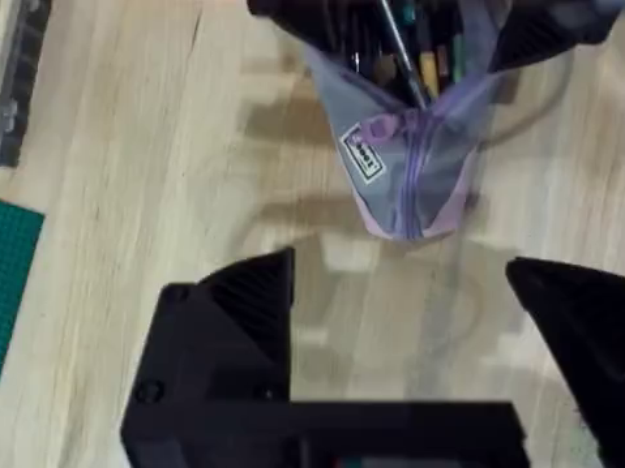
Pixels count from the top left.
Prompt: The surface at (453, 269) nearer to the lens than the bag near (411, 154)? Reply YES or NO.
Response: NO.

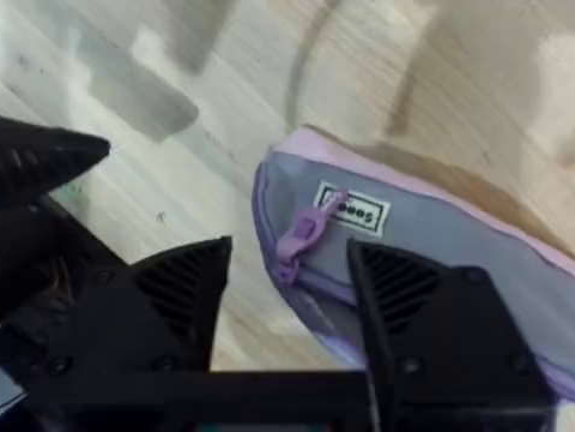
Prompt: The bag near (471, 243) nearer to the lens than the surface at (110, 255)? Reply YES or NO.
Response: YES.

